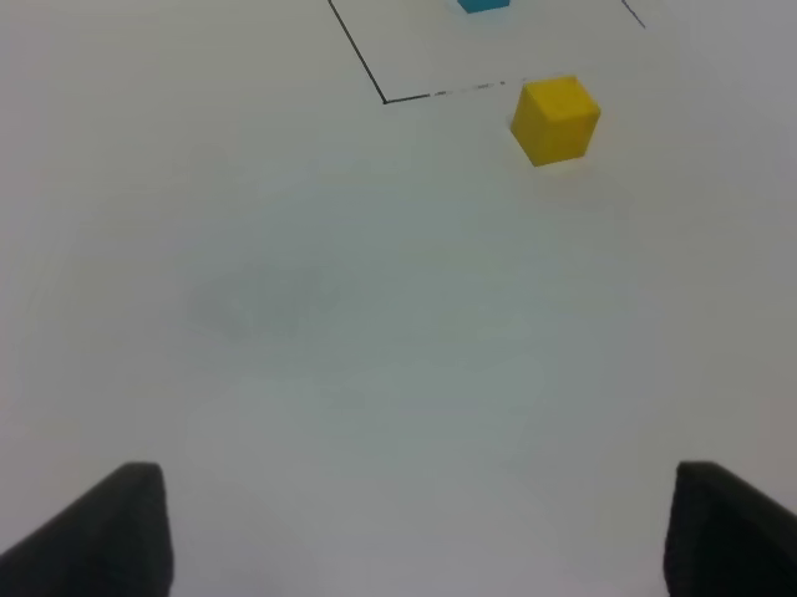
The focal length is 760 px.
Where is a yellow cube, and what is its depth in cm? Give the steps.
Position in the image: (554, 121)
Edge pixels: (511, 129), (600, 110)
Size in pixels = √((600 − 511)² + (129 − 110)²) = 91 px
Real size ≈ 6.1 cm
Depth = focal length × real size / size in pixels = 760 × 6.1 / 91 = 50.9 cm
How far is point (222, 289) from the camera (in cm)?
43.3
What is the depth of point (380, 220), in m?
0.471
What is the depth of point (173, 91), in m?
0.530
